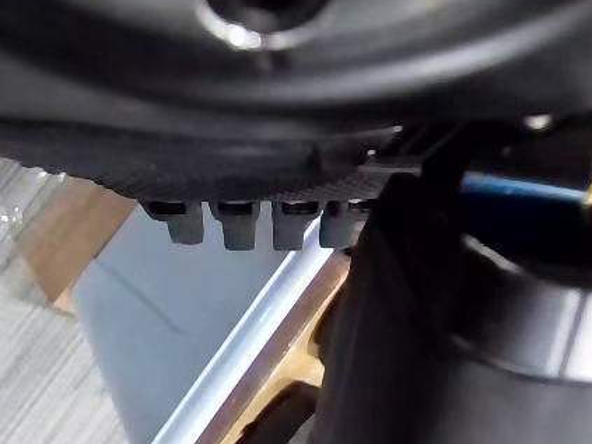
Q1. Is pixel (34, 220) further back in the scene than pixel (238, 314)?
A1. Yes.

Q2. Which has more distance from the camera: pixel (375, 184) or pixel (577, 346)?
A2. Pixel (375, 184) sits farther back.

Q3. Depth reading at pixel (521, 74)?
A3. Looks like 0.046 m.

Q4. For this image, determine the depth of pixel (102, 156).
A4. That's 0.061 m.

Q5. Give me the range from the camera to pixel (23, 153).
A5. Close to 0.062 m.

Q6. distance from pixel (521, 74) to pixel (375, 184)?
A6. Roughly 0.035 m.

